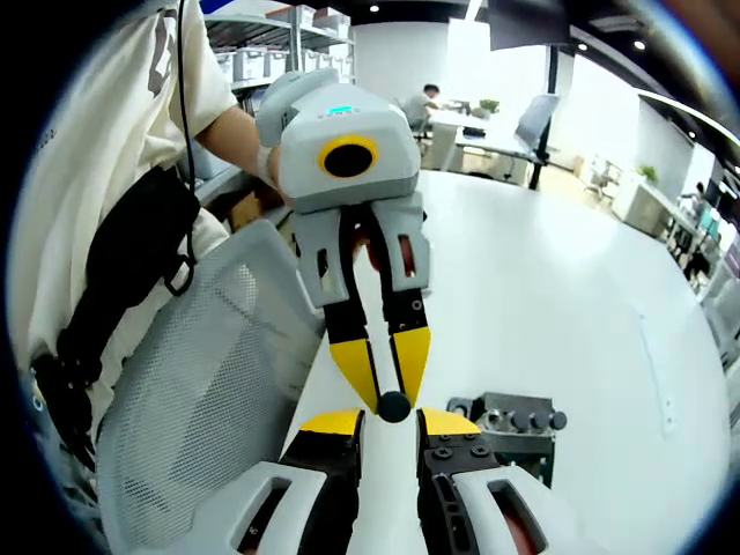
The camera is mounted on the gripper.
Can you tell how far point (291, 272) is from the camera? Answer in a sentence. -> The depth of point (291, 272) is 12.0 inches.
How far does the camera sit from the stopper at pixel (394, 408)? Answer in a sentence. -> The stopper at pixel (394, 408) is at a depth of 4.6 inches.
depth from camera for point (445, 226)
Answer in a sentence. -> The distance from the camera to point (445, 226) is 18.9 inches.
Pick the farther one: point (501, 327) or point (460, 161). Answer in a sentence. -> Out of point (501, 327) and point (460, 161), the one further from the camera is point (460, 161).
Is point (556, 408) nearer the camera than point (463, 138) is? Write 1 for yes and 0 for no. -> 1
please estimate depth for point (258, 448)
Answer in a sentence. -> The z-distance from the camera to point (258, 448) is 8.7 inches.
